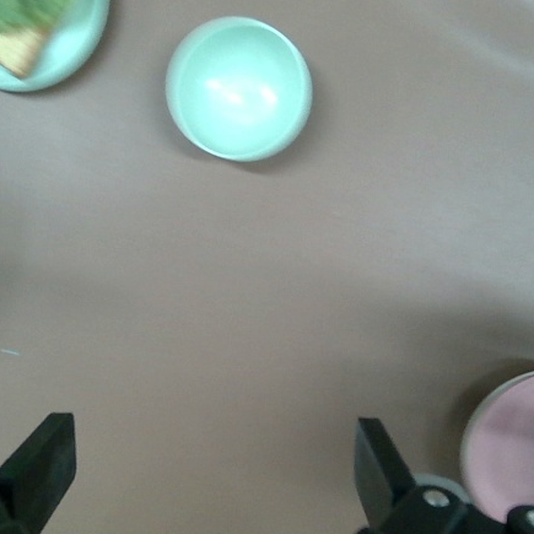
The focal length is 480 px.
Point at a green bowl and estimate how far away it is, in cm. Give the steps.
Position in the image: (237, 82)
Edge pixels: (208, 151), (270, 26)
Apparent size = sqrt((270 - 208)^2 + (151 - 26)^2) = 140 px
Real size ≈ 13.5 cm
Depth = focal length * real size / apparent size = 480 * 13.5 / 140 = 46.3 cm
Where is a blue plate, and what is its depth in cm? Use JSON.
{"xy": [74, 39], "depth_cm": 50.8}
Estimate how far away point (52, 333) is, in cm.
54.9
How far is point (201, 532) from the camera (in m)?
0.570
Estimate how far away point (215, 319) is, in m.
0.543
